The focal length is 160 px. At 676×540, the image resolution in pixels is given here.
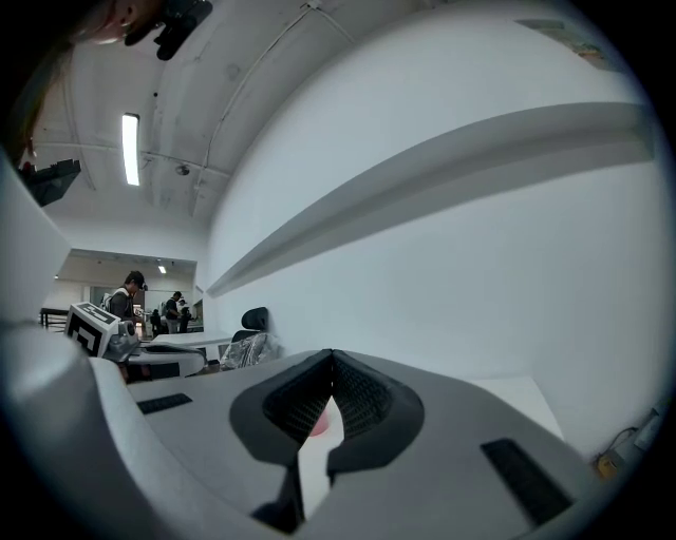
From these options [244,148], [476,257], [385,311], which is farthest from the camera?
[244,148]

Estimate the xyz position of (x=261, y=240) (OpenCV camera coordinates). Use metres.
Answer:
(-0.447, -0.196, 0.915)

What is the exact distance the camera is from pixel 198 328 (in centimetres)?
374.7

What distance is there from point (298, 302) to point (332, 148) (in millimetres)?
798

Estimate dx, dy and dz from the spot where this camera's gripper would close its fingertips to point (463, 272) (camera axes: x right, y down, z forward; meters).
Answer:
(0.394, -0.054, 0.300)

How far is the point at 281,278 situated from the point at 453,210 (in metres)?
0.982

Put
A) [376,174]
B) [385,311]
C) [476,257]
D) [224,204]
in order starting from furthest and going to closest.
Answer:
[224,204] → [385,311] → [376,174] → [476,257]

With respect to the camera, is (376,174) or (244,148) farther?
(244,148)

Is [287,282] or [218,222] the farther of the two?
[218,222]

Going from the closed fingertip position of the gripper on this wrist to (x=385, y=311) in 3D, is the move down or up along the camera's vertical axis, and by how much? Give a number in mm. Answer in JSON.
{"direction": "down", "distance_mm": 90}

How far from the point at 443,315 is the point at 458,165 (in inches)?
20.30

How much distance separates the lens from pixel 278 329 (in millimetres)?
1033

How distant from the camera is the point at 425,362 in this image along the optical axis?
1.494 feet

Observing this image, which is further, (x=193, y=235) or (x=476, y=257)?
(x=193, y=235)

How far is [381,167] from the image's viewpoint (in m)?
0.452

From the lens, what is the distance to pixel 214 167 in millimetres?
1731

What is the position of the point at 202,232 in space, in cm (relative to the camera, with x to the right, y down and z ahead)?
(-289.0, -88.8, 284.7)

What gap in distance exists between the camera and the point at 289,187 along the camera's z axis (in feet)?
2.512

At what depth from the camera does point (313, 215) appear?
71.4 centimetres

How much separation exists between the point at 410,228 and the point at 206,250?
3831 mm

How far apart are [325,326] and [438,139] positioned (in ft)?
2.759

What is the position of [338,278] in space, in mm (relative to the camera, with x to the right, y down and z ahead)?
(17, 27, 719)

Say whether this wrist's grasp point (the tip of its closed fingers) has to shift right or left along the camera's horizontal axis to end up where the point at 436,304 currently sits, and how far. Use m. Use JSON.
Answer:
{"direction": "right", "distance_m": 0.331}

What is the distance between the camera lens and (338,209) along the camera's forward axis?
0.686m

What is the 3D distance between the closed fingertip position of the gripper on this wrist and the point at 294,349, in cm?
93.6

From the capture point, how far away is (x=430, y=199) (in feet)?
1.564

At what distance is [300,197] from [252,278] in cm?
97.3
